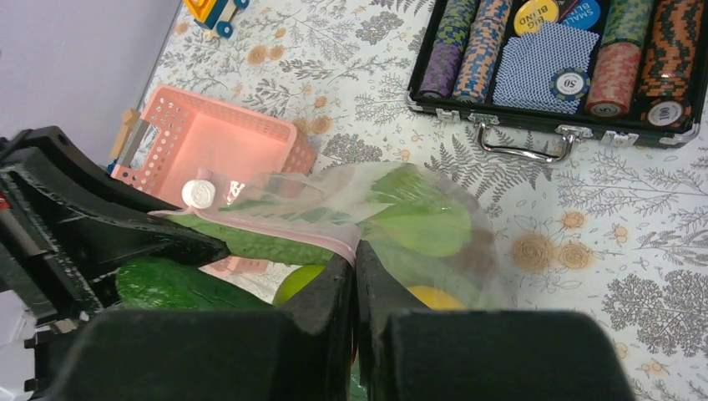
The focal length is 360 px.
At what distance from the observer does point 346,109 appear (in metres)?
0.534

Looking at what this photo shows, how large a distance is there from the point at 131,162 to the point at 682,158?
825 mm

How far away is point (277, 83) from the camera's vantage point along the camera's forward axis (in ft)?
1.953

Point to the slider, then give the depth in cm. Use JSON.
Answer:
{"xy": [199, 194], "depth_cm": 56.9}

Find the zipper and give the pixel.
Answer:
[286, 233]

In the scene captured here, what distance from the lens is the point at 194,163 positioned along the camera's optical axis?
2.020 feet

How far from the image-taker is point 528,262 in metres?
0.398

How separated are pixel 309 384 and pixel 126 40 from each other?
36.08 inches

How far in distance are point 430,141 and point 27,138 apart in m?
0.396

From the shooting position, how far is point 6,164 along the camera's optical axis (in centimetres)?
16.7

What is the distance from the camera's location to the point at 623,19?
384 millimetres

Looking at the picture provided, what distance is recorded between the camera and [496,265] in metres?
0.402

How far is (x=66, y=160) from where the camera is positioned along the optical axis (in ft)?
0.663

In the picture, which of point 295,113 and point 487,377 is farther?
point 295,113

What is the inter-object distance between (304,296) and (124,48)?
2.880 ft

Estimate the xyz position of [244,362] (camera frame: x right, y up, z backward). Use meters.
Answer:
(-0.010, -0.014, -0.031)

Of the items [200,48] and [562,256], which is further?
[200,48]

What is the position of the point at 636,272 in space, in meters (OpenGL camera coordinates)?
(0.282, -0.069, -0.361)

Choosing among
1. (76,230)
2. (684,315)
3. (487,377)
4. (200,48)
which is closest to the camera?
(487,377)
